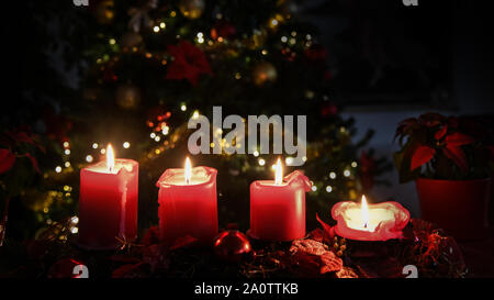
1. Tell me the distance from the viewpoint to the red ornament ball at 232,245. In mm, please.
About 602 mm.
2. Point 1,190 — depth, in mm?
About 728 mm.
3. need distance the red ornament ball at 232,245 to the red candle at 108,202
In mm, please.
About 165 mm.
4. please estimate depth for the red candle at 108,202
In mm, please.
About 648 mm.
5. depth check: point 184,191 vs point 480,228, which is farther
Point 480,228.
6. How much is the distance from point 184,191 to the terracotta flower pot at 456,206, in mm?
About 394 mm.
